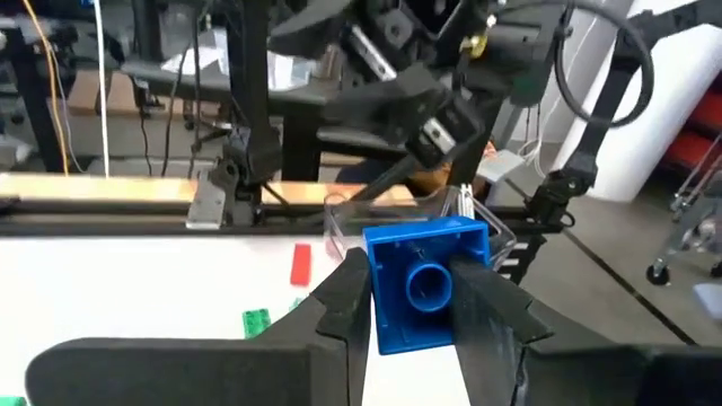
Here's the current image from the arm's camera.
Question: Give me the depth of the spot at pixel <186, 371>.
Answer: ~0.04 m.

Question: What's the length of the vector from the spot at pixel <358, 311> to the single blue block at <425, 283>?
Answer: ~0.03 m.

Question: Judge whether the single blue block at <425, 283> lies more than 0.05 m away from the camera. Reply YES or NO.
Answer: YES.

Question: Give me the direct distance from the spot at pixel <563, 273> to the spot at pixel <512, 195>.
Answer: ~0.76 m.

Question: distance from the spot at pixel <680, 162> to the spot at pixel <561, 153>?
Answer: ~0.83 m.

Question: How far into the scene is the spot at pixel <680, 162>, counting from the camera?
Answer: ~2.77 m.

